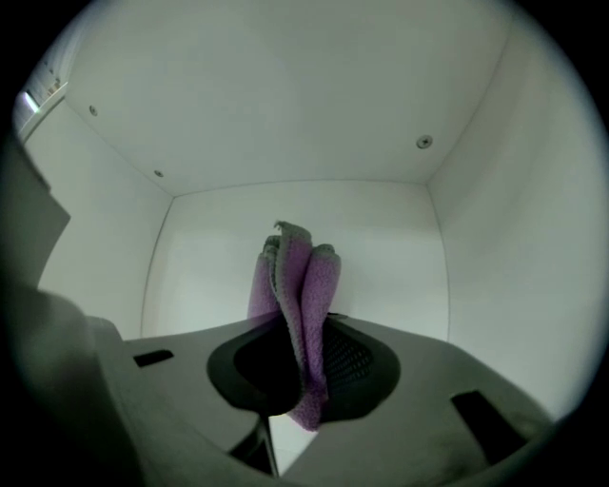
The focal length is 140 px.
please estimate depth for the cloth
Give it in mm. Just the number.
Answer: 94
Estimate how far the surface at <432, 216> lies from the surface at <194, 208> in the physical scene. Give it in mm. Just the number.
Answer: 300
